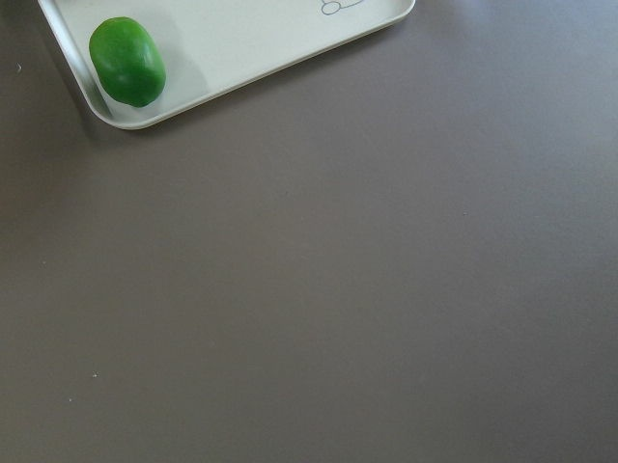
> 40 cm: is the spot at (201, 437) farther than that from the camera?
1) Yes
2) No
2
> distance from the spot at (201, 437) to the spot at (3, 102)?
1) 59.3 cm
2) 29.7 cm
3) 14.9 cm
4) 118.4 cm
2
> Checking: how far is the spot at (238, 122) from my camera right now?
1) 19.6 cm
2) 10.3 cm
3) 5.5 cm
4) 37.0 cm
4
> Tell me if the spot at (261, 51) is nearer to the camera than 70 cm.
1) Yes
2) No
1
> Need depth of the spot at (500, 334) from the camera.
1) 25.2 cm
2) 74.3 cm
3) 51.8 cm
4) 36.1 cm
4
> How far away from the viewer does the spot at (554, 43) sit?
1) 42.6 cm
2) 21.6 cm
1
